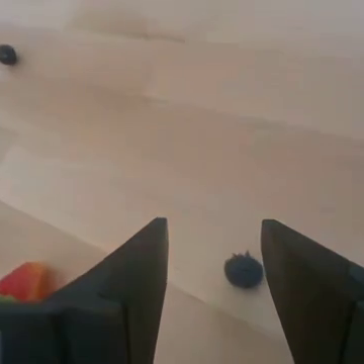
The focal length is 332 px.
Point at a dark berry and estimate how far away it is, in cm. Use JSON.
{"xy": [243, 270], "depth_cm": 13.6}
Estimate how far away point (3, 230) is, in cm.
19.2
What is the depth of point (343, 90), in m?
0.159
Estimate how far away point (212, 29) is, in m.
0.209
